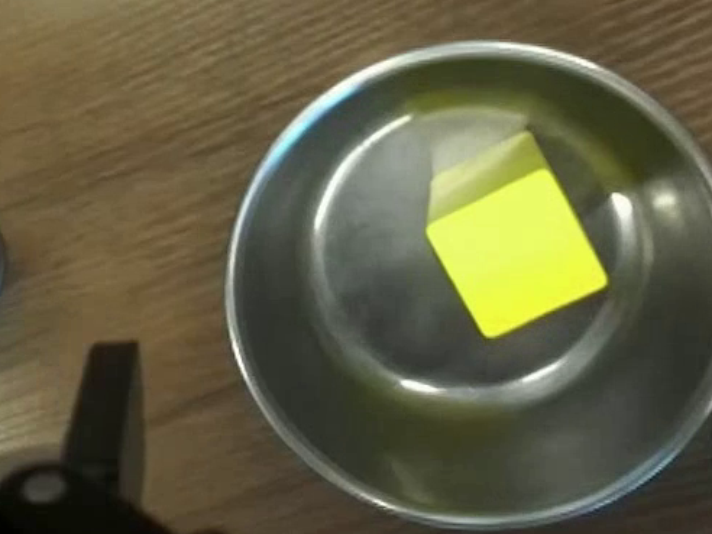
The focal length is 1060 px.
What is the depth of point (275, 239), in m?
0.29
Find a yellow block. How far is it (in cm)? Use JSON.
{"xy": [518, 242], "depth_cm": 24.1}
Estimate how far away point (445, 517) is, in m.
0.28
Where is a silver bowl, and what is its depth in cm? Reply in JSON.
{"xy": [381, 285], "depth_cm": 31.2}
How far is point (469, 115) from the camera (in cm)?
29.6
